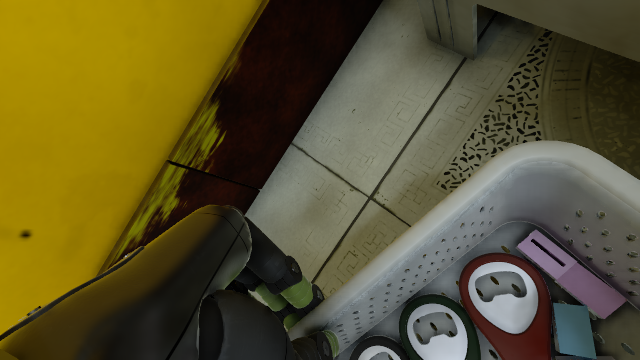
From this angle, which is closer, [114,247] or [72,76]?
[72,76]

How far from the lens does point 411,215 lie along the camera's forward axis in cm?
29.1

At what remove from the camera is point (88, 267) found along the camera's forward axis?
0.29 metres

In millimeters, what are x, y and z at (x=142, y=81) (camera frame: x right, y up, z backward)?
(-141, 79, -236)

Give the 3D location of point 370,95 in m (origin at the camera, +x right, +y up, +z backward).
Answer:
(0.059, 0.098, -0.344)

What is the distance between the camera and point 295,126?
0.37 metres

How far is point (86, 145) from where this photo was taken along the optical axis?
23.1 cm

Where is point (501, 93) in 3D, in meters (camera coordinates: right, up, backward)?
(0.170, 0.081, -0.277)

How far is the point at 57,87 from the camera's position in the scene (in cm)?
20.2

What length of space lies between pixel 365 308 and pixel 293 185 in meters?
0.21

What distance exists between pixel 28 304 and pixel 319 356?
0.952 feet

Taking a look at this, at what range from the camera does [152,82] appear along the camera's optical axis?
0.791 feet

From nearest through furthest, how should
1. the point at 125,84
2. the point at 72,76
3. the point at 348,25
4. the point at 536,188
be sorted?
the point at 536,188
the point at 72,76
the point at 125,84
the point at 348,25

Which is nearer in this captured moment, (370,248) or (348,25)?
(370,248)

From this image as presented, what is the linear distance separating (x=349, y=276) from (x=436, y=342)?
0.12 meters

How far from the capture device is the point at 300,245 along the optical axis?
34.3 centimetres

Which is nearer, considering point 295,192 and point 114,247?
point 114,247

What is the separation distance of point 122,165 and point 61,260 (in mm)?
103

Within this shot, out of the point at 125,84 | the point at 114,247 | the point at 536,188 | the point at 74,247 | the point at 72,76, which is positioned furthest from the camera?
the point at 114,247

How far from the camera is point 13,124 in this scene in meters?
0.20

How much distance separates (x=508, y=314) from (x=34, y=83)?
0.34m

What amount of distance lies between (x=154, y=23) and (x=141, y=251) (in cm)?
19.8

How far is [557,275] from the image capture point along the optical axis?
176 mm
